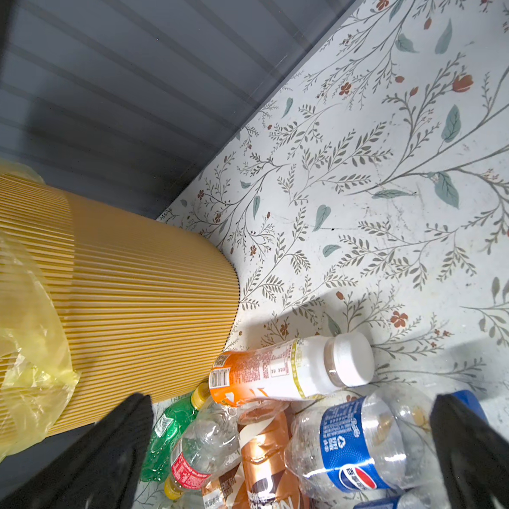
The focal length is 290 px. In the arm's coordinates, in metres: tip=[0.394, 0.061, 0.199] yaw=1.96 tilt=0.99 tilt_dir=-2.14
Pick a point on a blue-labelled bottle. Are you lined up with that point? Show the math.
Blue-labelled bottle: pixel (345, 458)
Spot straight below the gripper: (442, 364)
Error right in the image ≈ -0.059 m
Error up in the image ≈ -0.059 m
Image right, in the arm's axes = (cos(yaw), sin(yaw)) = (cos(1.96), sin(1.96)) = (-0.379, 0.925)
Image up, in the arm's axes = (-sin(yaw), cos(yaw)) = (-0.925, -0.379)
Move = error right * image right + error up * image up = -0.059 * (-0.379, 0.925) + (-0.059) * (-0.925, -0.379) = (0.077, -0.032) m
Target = tip + move = (0.394, 0.061) + (0.077, -0.032) = (0.471, 0.029) m
Length of the move = sqrt(0.077^2 + (-0.032)^2) = 0.083 m
Lined up (within 0.02 m)? 0.083 >= 0.02, so no
